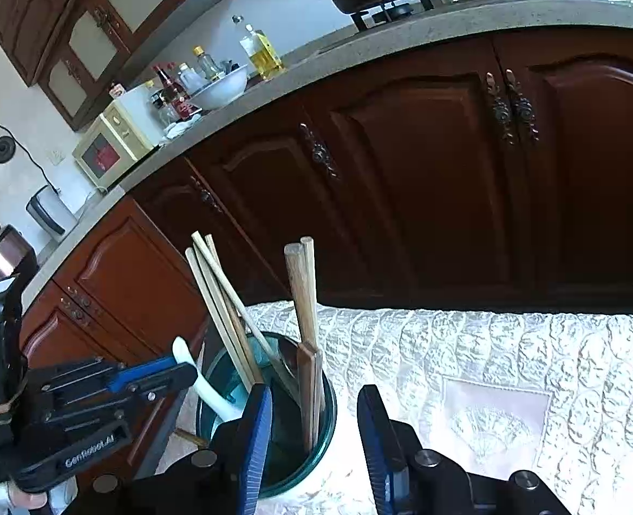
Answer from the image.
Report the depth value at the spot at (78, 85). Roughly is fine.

About 112 cm from the camera.

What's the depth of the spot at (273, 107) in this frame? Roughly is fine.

Depth: 68 cm.

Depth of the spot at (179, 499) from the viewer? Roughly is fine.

The spot at (179, 499) sits about 6 cm away.

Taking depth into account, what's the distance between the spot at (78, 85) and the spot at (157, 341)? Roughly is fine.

Looks like 126 cm.

